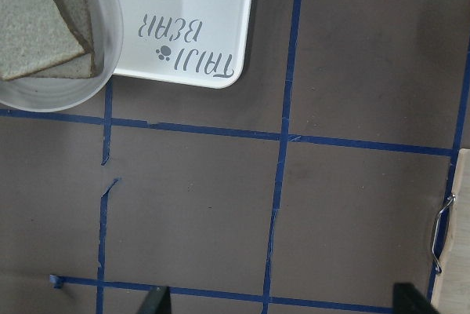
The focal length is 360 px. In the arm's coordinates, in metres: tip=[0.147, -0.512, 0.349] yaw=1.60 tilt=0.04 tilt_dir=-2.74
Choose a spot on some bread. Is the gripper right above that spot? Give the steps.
Bread: at (41, 38)
Where the gripper would land: (265, 184)
Gap right in the picture ≈ -0.219 m
Gap up in the picture ≈ 0.168 m
Picture right, in the arm's axes = (cos(yaw), sin(yaw)) = (cos(1.60), sin(1.60)) = (-0.029, 1.000)
Picture up, in the arm's axes = (-sin(yaw), cos(yaw)) = (-1.000, -0.029)
Move = gap right · picture right + gap up · picture up = -0.219 · (-0.029, 1.000) + 0.168 · (-1.000, -0.029) = (-0.162, -0.224) m
Goal = tip + move = (0.147, -0.512) + (-0.162, -0.224) = (-0.015, -0.736) m
Length of the move = √((-0.162)² + (-0.224)²) = 0.276 m
Lined up (within 0.02 m)? 0.276 ≥ 0.02, so no
